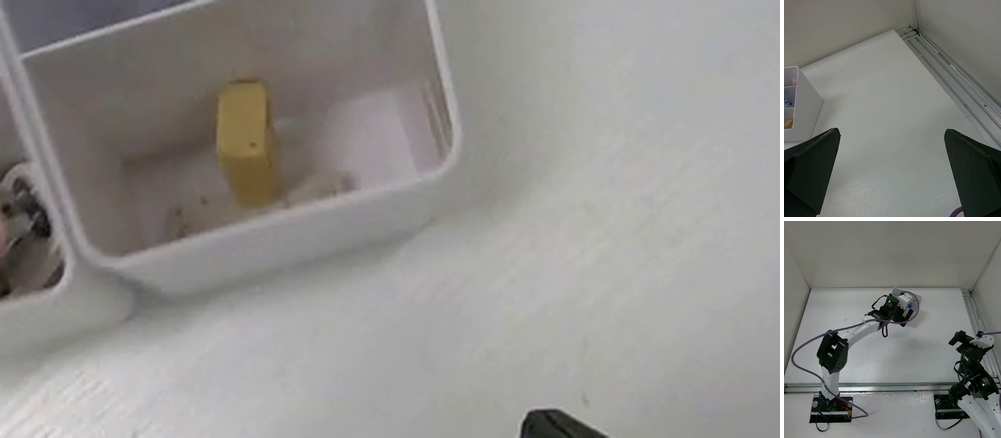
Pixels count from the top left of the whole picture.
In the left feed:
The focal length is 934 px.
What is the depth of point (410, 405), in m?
0.278
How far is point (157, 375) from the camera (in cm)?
28.7
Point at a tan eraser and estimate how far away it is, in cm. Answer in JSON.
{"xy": [246, 139], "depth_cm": 24.6}
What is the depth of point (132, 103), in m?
0.242
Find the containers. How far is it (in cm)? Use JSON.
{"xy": [281, 237], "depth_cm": 23.3}
